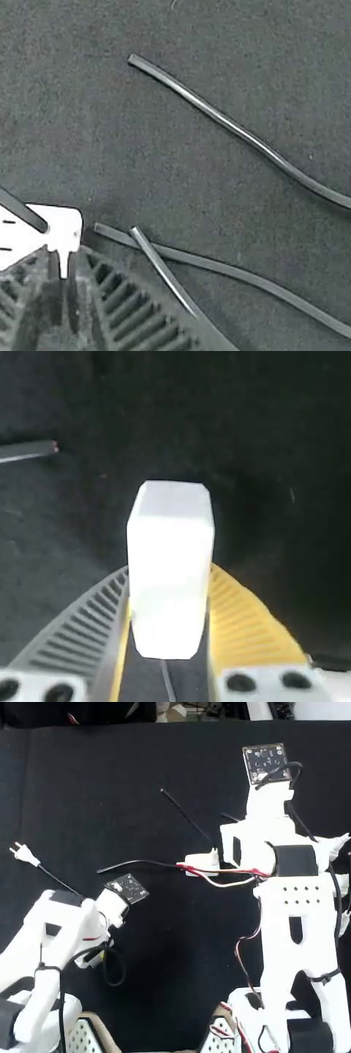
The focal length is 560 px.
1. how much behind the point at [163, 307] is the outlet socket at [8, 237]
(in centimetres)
12.2 cm
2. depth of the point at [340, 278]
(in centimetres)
26.7 cm
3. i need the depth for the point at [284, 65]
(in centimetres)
28.6 cm
